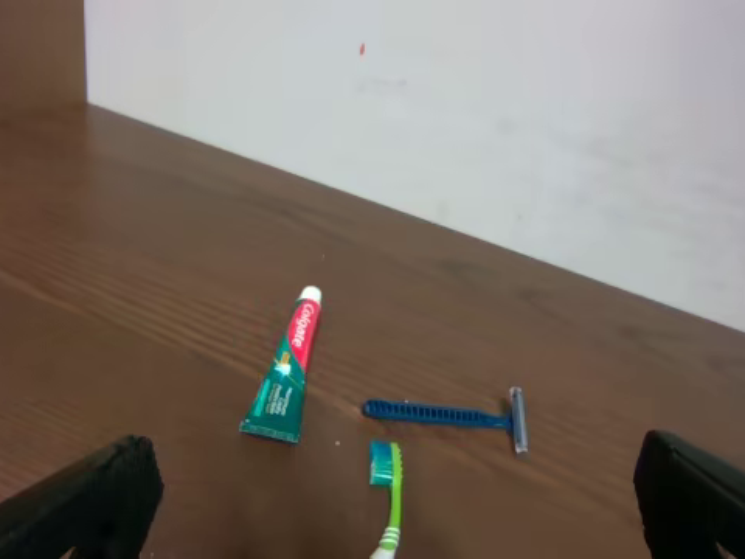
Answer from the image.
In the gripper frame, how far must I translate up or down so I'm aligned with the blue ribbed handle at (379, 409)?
6 in down.

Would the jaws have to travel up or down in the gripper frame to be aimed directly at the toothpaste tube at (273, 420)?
Down.

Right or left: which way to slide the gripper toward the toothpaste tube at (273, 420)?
Left.

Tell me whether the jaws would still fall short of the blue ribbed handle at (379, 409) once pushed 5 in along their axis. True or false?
True.

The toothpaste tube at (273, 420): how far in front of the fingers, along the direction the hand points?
6 in.

